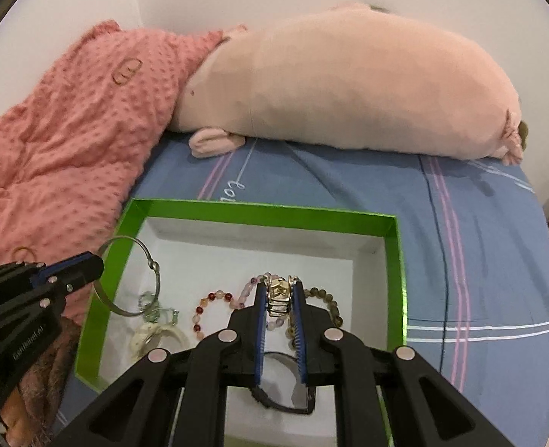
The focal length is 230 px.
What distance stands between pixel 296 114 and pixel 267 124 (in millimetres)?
47

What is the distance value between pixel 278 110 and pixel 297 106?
0.028m

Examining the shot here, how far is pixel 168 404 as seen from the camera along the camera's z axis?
5.3 cm

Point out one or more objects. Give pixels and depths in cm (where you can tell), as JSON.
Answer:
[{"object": "red-bead bracelet", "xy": [209, 306]}, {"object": "gold clip", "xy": [279, 297], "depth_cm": 11.6}]

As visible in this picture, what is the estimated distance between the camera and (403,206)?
0.908 feet

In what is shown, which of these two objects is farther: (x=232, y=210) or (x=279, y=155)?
(x=279, y=155)

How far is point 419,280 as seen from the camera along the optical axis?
0.727ft

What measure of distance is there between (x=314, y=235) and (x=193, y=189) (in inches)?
7.71

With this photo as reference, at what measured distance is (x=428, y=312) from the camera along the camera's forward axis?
0.200m

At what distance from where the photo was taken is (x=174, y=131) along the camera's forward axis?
1.289 feet

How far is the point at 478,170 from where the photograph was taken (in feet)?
0.994

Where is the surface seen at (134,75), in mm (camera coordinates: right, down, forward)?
(-228, -241, 273)

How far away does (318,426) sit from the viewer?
0.503ft

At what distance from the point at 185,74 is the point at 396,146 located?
1.178ft

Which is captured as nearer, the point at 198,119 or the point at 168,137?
the point at 198,119

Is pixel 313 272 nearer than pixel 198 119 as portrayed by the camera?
Yes

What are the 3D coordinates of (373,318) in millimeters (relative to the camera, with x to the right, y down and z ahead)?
(94, 90, 196)

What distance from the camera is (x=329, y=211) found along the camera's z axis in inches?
7.70
